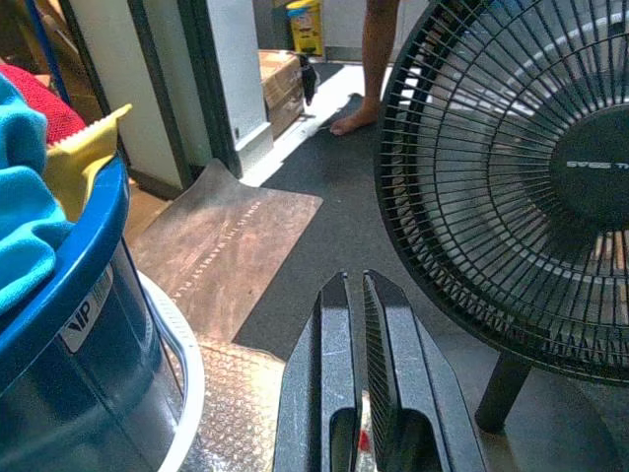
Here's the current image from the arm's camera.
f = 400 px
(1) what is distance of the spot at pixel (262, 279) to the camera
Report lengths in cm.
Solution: 87.0
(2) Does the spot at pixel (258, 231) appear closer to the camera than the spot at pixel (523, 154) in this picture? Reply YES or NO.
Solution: NO
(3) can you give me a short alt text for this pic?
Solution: gripper between a blue tub of cloths and a black fan
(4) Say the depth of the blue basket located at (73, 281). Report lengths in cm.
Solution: 15.1
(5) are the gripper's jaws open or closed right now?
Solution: they look nearly closed, with just a narrow gap between them.
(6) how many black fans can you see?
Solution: just one
